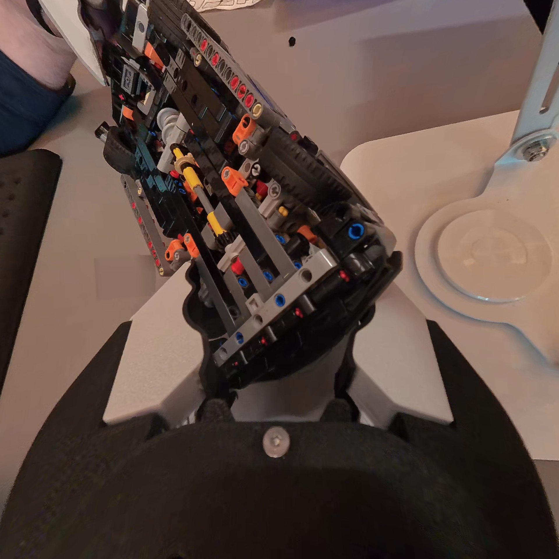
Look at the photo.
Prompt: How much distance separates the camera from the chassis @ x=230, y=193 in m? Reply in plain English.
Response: Relative to the camera, the chassis @ x=230, y=193 sits at a depth of 0.118 m.

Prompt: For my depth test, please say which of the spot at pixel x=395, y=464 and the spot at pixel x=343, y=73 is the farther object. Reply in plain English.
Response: Given the spot at pixel x=395, y=464 and the spot at pixel x=343, y=73, the farther one from the lens is the spot at pixel x=343, y=73.

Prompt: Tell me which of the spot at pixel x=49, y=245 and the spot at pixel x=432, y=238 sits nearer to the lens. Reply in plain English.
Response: Depth-wise, of the spot at pixel x=49, y=245 and the spot at pixel x=432, y=238, the nearer is the spot at pixel x=432, y=238.

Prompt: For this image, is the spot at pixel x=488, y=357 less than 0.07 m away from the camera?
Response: Nope

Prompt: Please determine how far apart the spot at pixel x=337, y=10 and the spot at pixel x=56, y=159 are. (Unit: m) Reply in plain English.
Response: Straight-line distance, the spot at pixel x=337, y=10 to the spot at pixel x=56, y=159: 0.367 m.

